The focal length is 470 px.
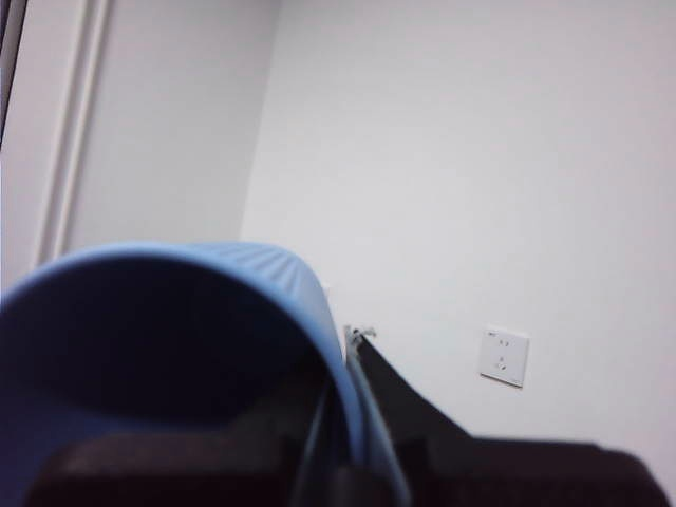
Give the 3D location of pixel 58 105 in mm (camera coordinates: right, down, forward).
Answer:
(-757, -388, 1259)

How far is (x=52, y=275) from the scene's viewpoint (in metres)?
0.107

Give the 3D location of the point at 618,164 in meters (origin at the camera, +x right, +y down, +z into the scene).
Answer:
(0.466, -0.151, 0.821)

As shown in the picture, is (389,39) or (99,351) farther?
(389,39)

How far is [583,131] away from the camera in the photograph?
2.860 ft

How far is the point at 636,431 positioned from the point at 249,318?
75.6 centimetres

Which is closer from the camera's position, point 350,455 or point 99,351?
point 350,455

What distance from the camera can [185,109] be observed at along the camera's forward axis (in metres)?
1.449

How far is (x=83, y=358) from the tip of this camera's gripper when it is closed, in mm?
75

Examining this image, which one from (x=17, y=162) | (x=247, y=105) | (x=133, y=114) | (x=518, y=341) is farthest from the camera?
(x=247, y=105)

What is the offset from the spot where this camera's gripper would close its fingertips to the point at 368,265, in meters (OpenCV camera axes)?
(0.054, 0.008, 1.045)

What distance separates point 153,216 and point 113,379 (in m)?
1.374

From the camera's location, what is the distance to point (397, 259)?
3.666 feet

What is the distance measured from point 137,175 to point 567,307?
117.8 cm

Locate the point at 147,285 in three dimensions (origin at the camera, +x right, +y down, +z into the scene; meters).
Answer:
(-0.067, 0.011, 0.160)

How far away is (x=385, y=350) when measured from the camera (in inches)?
43.22

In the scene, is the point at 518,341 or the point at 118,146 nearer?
the point at 518,341

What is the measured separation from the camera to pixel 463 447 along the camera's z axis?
0.059m

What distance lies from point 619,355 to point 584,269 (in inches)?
5.91

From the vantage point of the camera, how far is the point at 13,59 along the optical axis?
1.243 meters

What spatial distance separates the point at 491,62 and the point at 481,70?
0.086 ft

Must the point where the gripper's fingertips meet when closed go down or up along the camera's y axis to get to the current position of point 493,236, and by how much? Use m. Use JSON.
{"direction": "up", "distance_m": 0.058}

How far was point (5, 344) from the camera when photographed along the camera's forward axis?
4.34 inches

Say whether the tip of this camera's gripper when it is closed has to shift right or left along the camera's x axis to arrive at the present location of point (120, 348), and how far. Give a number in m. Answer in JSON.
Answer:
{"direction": "left", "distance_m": 0.072}

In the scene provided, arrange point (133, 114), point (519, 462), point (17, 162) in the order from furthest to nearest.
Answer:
point (133, 114) > point (17, 162) > point (519, 462)

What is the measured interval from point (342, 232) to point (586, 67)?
656mm

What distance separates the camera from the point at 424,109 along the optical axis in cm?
113.8
